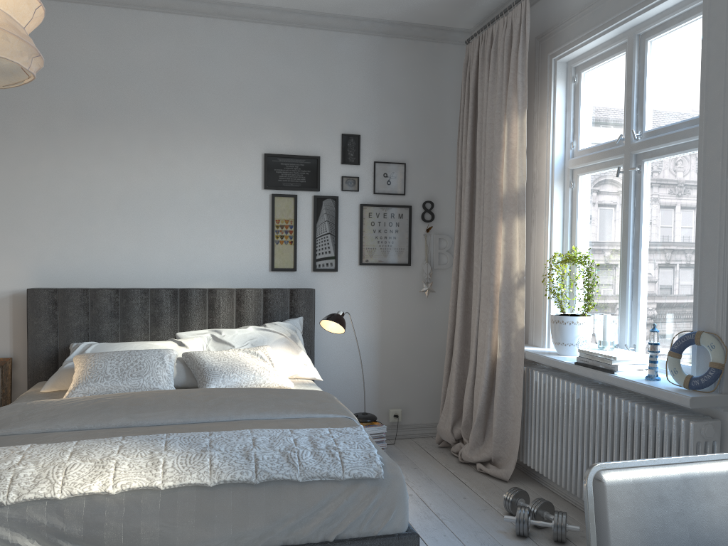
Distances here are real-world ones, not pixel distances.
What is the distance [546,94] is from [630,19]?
688mm

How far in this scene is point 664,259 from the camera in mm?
2844

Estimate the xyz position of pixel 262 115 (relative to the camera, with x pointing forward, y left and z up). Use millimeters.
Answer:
(4078, 655, 1094)

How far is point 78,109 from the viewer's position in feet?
12.5

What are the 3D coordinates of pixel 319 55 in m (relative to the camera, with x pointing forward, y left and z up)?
(4.16, 0.29, 1.51)

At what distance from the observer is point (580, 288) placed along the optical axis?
3463 millimetres

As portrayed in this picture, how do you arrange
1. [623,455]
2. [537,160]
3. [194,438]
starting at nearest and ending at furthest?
[194,438]
[623,455]
[537,160]

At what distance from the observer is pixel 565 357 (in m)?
3.22

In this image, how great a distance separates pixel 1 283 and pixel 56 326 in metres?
0.44

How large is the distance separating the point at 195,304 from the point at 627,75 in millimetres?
2689

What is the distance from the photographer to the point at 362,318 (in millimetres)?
4306

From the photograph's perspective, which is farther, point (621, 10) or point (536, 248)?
point (536, 248)

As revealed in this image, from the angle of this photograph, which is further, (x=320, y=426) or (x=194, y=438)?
(x=320, y=426)

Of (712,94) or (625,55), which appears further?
(625,55)

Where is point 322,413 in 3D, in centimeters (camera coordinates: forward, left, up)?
(278, 18, -57)

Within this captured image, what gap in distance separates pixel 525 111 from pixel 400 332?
172 centimetres

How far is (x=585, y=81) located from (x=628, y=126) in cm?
54

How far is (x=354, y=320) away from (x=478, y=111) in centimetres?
157

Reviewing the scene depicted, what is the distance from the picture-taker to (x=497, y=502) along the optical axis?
3.23 meters

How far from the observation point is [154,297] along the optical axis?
3.80 meters

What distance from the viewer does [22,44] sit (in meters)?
1.16

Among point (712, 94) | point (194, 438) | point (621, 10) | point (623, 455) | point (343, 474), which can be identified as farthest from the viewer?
point (621, 10)

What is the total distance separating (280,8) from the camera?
397 centimetres
